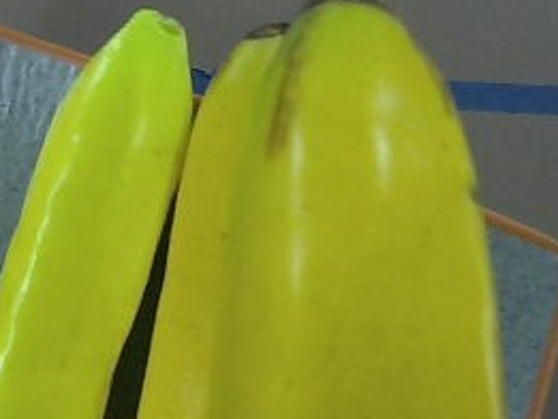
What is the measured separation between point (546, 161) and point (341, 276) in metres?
0.206

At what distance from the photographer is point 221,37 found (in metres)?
0.333

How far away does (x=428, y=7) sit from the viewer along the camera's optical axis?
13.43 inches

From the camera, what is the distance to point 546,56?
342 mm

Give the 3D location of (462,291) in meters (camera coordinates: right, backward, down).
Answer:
(0.029, -0.158, 0.013)

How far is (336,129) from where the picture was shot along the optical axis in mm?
161

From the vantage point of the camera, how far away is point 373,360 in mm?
144

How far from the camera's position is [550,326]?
0.265 meters

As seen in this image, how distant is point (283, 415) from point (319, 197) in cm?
3.4

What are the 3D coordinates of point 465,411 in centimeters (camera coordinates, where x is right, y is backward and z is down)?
(2.7, -14.8, 3.0)

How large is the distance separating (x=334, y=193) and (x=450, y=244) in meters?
0.022

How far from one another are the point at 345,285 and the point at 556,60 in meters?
0.220

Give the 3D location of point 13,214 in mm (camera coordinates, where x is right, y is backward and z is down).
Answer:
(-71, -266, 1)

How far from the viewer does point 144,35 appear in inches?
9.25

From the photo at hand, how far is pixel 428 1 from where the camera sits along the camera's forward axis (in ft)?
1.120

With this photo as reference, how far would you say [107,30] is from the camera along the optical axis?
0.332 m

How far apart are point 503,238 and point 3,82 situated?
0.464ft
